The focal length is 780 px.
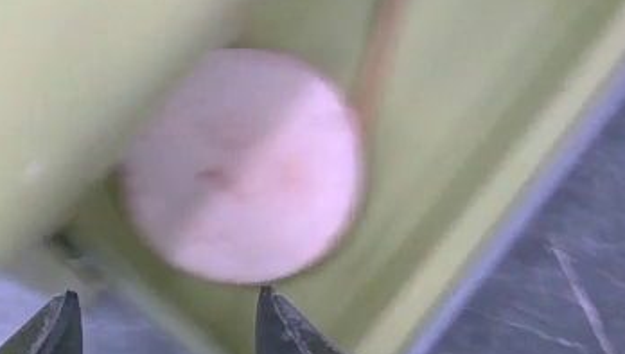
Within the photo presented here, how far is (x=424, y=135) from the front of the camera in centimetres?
31.3

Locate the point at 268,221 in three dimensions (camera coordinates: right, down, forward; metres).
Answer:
(-0.016, 0.016, 0.279)

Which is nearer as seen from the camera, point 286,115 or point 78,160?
point 78,160

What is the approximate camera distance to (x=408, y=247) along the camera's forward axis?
0.994ft

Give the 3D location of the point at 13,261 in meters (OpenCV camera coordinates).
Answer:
(-0.077, 0.021, 0.189)

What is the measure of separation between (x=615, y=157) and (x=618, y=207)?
0.03 m

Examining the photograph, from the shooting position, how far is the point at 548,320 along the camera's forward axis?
1.248 feet

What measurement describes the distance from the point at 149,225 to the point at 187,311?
35mm

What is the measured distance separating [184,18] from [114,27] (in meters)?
0.02

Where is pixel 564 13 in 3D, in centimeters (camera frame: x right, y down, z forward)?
(9.9, -6.5, 33.7)

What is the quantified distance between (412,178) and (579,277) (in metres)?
0.13

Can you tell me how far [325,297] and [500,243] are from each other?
70 mm

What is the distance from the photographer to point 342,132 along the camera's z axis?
289 millimetres

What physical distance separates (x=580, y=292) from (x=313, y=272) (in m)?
0.16

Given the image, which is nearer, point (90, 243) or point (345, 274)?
point (90, 243)

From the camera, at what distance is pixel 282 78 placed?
0.29m

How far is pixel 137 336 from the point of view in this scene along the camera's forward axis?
349 mm

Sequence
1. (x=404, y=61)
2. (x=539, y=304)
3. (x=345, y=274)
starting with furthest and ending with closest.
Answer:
(x=539, y=304)
(x=404, y=61)
(x=345, y=274)

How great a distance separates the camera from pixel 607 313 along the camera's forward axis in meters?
0.39

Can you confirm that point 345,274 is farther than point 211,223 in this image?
Yes

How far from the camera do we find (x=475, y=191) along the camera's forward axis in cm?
25.4

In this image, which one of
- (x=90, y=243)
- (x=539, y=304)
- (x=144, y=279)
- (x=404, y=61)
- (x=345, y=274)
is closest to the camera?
(x=90, y=243)

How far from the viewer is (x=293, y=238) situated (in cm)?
27.8
